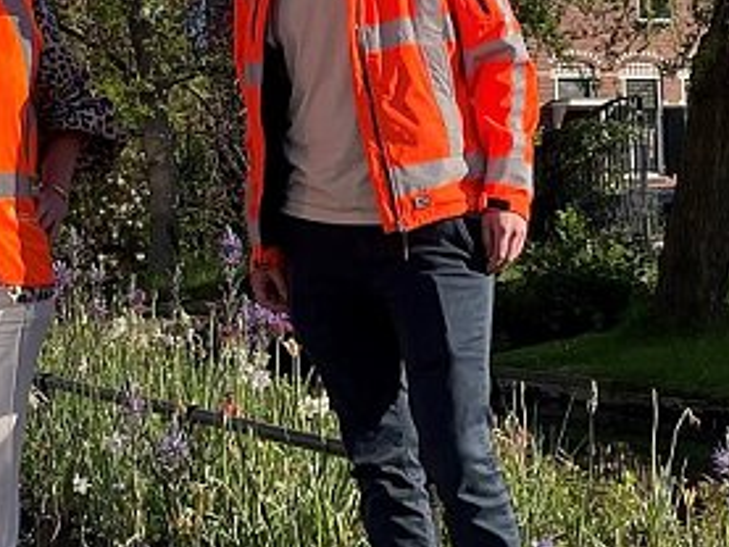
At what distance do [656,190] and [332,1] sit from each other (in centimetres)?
2901

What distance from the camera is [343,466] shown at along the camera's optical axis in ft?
20.0

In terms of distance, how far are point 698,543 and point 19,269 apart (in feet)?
7.40

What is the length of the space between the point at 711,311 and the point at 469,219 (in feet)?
46.4

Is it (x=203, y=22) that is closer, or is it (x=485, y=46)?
(x=485, y=46)

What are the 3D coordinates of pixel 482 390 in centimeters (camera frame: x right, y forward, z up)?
(23, 417, -23)

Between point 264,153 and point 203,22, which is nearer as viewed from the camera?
point 264,153

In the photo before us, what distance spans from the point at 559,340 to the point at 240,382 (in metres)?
13.1

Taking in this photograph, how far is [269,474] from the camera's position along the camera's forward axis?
19.2ft

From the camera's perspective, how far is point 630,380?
16.2 metres

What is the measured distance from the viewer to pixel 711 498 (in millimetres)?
6192

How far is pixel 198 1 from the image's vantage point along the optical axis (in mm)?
5148

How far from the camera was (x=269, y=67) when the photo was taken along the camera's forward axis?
4.34 metres

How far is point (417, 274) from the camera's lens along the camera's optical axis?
13.5 feet

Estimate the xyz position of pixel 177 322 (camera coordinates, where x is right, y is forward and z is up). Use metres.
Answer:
(-0.78, 8.79, -0.20)

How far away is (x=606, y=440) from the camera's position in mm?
12849

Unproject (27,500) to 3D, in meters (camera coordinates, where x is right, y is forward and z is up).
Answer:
(-1.08, 6.78, -0.73)

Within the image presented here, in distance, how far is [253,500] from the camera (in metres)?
5.59

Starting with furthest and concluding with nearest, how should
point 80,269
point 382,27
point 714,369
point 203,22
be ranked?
point 714,369 → point 80,269 → point 203,22 → point 382,27

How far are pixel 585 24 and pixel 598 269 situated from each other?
4.47 meters

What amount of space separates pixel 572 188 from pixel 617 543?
69.2 feet

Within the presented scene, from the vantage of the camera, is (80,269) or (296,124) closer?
(296,124)

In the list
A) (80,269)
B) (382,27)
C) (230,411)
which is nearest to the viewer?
(382,27)
